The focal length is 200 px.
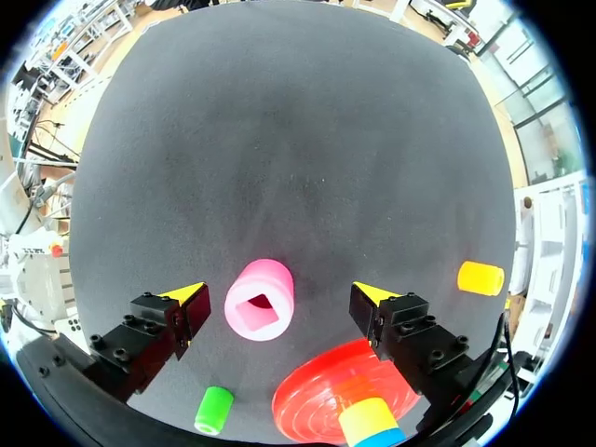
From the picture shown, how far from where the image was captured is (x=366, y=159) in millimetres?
145

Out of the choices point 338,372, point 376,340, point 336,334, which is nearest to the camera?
point 376,340

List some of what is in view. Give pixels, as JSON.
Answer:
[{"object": "pink cylinder", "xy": [259, 298]}, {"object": "orange cylinder", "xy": [481, 277]}]

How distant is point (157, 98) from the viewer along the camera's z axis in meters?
0.151

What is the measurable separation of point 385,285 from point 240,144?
161 mm

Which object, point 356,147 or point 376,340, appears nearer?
point 376,340

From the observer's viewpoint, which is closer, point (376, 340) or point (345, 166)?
point (376, 340)

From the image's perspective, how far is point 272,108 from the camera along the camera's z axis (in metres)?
0.149

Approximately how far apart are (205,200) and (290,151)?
0.075 meters

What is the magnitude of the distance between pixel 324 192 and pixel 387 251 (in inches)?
2.73

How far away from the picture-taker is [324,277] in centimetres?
13.8

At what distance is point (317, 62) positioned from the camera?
0.505ft

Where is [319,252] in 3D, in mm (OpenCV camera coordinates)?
(24, 26, 140)

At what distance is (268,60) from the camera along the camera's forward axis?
0.154 m

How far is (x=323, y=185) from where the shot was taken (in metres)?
0.144

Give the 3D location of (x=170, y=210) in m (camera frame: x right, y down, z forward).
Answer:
(-0.095, -0.005, 0.141)

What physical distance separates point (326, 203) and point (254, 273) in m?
0.073

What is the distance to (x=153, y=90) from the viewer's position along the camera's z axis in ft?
0.498
